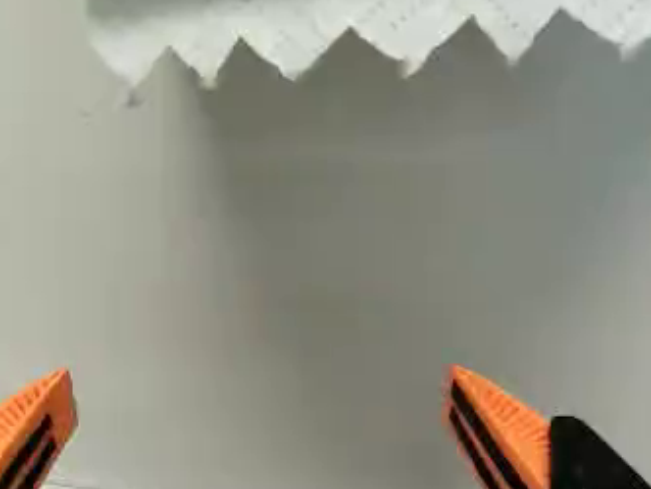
At what distance from the camera does point (612,87) appear? Measure in inches. A rough figure will do. Number only.
11
Point (628,356) or point (295,446), farther from camera?
point (295,446)
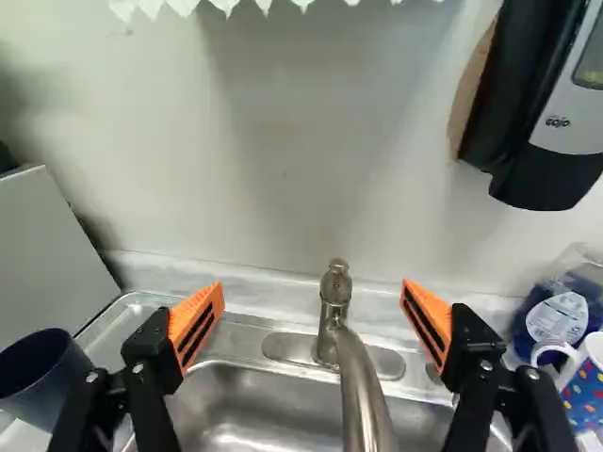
At what distance from the camera does point (52,278) appear? Measure in inches. A rough figure will do. Number only.
15
Point (195,190) or the faucet at pixel (363,395), farther from camera?
point (195,190)
